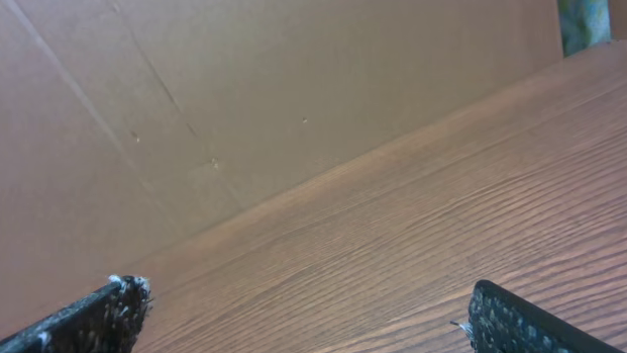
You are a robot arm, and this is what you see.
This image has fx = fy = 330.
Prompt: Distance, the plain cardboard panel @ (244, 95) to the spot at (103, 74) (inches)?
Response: 9.5

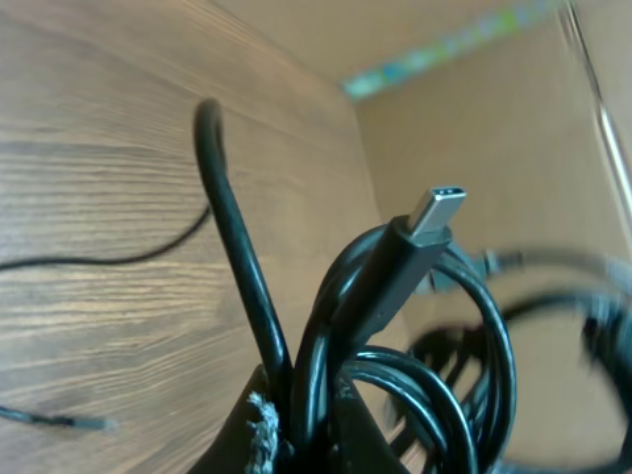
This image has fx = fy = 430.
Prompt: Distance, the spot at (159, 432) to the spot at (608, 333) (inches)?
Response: 14.0

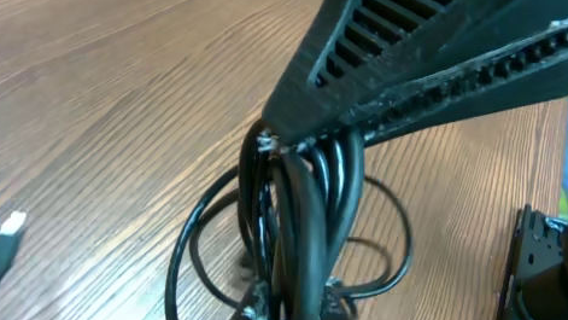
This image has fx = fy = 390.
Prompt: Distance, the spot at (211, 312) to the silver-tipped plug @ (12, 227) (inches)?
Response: 7.4

